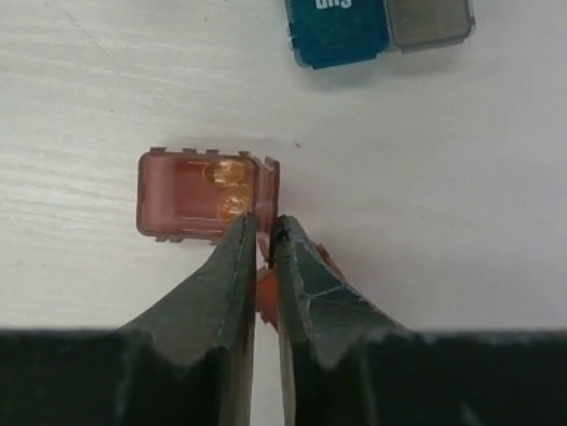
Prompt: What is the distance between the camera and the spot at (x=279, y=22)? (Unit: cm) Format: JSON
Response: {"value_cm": 19.4}

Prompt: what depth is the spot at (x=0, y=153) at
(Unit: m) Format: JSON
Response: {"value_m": 0.195}

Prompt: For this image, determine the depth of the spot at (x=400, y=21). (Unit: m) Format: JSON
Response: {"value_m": 0.175}

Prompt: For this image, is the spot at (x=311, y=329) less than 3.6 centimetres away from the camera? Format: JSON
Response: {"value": false}

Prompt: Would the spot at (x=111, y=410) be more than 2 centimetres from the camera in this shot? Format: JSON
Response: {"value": true}

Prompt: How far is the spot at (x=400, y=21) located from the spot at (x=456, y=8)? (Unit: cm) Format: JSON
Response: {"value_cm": 1.8}

